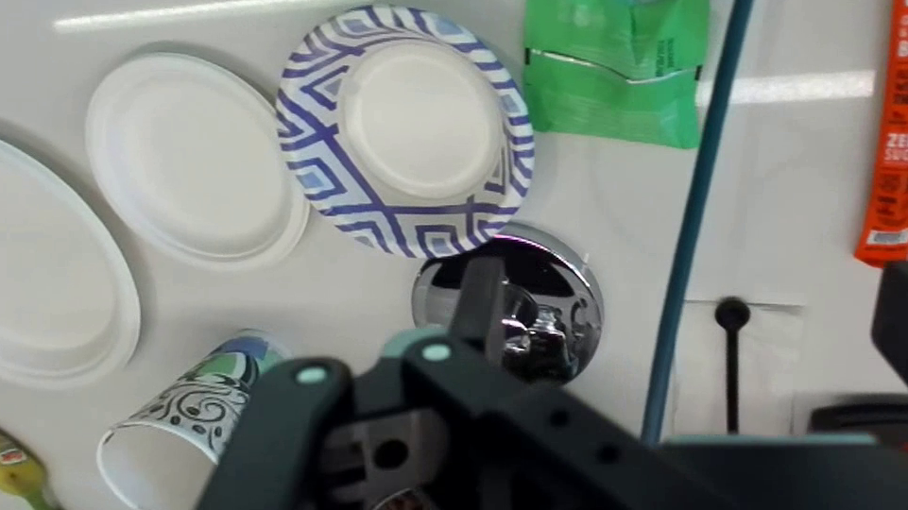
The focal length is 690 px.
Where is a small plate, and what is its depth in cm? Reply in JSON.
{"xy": [197, 158], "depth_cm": 45.5}
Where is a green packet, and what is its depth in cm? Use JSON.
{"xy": [611, 102], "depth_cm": 37.4}
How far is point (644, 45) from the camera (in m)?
0.352
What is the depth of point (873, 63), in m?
0.361
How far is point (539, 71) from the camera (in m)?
0.386
